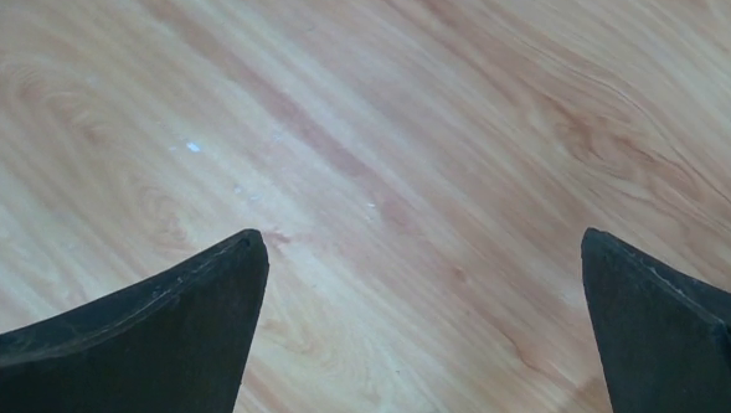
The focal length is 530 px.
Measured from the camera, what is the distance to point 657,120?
0.26 meters

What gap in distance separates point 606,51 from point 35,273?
0.38 meters

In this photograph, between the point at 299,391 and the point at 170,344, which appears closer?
the point at 170,344

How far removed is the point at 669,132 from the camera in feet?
0.85

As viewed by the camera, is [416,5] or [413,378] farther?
[413,378]

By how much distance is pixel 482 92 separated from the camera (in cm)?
28.4

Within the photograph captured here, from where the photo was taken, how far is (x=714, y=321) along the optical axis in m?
0.08

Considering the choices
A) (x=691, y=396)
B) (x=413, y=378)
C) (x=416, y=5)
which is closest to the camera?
(x=691, y=396)

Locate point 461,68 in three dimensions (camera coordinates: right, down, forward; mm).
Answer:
(53, -76, 286)

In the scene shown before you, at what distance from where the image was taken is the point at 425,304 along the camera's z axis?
0.30 metres

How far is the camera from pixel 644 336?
10.0 centimetres

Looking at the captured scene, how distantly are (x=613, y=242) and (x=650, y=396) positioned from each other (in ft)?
0.12

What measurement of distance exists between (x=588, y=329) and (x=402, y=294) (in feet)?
0.34

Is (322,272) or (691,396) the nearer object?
(691,396)

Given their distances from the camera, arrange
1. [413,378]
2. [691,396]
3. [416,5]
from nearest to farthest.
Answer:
[691,396] → [416,5] → [413,378]

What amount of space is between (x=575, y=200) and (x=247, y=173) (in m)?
0.19

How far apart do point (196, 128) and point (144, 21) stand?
73mm

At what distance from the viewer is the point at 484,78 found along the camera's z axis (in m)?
0.28

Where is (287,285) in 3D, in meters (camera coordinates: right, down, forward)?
(-0.045, 0.047, 0.326)

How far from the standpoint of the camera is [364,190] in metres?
0.31

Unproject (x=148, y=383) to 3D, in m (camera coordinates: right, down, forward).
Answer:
(-0.035, 0.029, 0.093)

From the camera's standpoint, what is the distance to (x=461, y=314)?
11.81 inches
